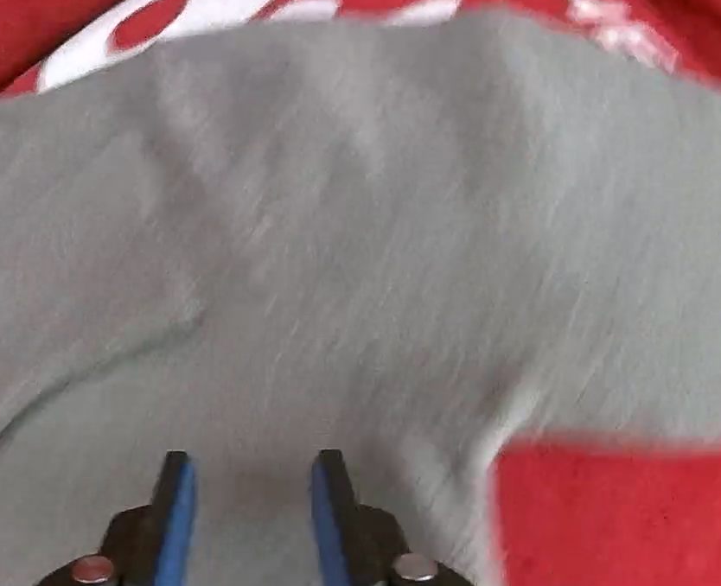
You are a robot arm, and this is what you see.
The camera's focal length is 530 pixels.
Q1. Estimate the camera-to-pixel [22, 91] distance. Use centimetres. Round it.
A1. approx. 24 cm

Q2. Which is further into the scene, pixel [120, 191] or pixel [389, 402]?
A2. pixel [120, 191]

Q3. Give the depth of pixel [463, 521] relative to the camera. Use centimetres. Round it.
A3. approx. 15 cm

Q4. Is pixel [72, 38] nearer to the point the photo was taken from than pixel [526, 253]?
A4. no

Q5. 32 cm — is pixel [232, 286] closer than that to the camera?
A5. yes

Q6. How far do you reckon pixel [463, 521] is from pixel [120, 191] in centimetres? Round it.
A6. approx. 18 cm

